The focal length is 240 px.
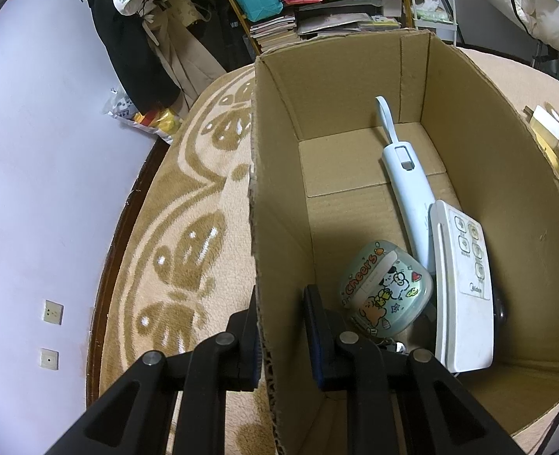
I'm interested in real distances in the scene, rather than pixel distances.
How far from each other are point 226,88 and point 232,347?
0.47m

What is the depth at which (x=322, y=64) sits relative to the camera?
0.518ft

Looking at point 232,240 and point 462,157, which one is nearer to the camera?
point 462,157

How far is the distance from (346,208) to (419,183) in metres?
0.07

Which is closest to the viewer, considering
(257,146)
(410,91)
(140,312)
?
(257,146)

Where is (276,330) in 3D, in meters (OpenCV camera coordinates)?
(-0.001, 0.038, 0.084)

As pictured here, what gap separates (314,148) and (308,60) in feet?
0.31

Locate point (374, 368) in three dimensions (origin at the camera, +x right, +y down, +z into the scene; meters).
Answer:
(0.028, 0.042, 0.059)

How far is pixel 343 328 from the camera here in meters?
0.08

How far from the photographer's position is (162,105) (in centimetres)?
83.3

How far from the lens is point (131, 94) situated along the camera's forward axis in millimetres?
726

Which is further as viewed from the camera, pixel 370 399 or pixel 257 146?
pixel 257 146

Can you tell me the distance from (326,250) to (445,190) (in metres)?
0.12

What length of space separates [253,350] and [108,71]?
1248 mm

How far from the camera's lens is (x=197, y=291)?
0.23 meters

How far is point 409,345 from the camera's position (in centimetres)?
13.7

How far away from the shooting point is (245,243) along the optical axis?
0.741 ft

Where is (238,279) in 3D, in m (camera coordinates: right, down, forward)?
(-0.037, 0.047, 0.213)

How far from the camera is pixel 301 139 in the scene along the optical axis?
23.7 centimetres

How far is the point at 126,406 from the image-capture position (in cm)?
4.4

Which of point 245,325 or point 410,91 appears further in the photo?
point 410,91

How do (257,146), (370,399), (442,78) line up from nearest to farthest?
(370,399), (257,146), (442,78)

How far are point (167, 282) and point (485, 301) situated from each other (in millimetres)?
298
